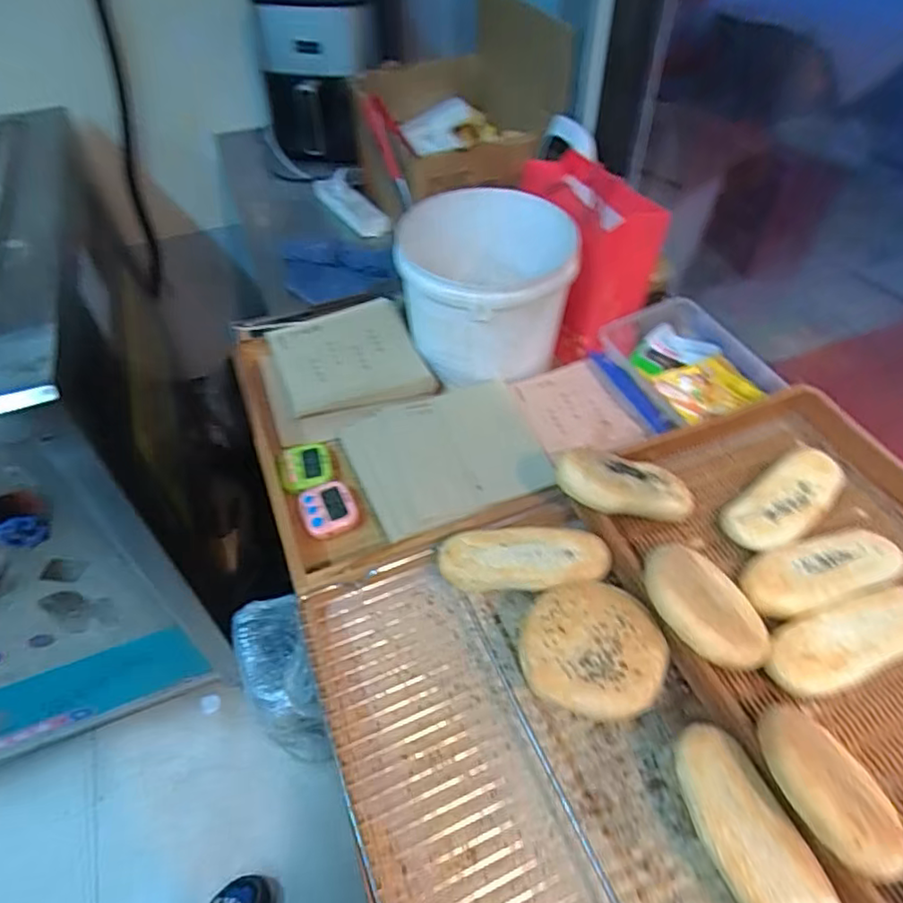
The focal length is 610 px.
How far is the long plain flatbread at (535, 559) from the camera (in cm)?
56.1
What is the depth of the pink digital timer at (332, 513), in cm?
67.8
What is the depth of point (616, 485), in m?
0.562
